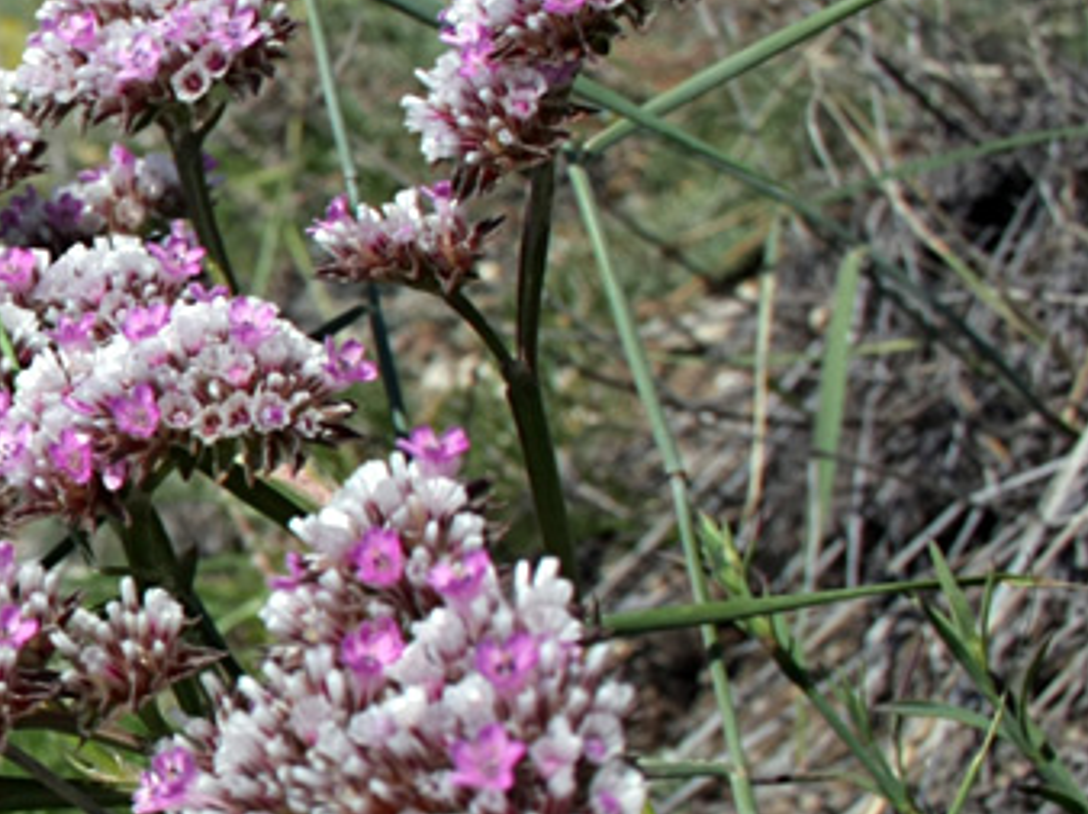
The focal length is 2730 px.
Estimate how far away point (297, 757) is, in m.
0.276
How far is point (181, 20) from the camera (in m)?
0.349
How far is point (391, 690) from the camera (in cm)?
27.6
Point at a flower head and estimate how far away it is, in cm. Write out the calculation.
Location: (413, 722)
Endpoints: (156, 760), (626, 696)
Size in pixels = sqrt((626 - 156)^2 + (760 - 696)^2) = 474 px
Physical size ≈ 4.7 cm
Distance = focal length * physical size / size in pixels = 2730 * 4.7 / 474 = 27.1 cm
